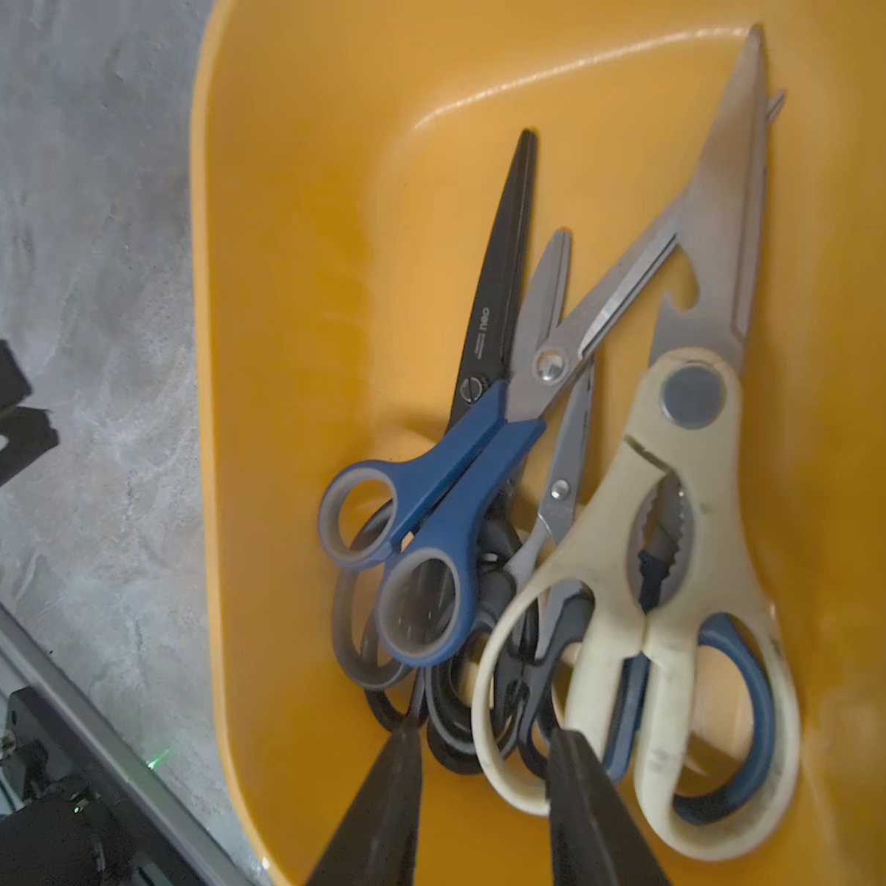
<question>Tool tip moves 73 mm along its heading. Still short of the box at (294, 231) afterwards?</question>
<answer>Yes</answer>
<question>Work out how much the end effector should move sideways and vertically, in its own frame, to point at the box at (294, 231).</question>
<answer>Move the gripper 61 mm to the left and 78 mm up.</answer>
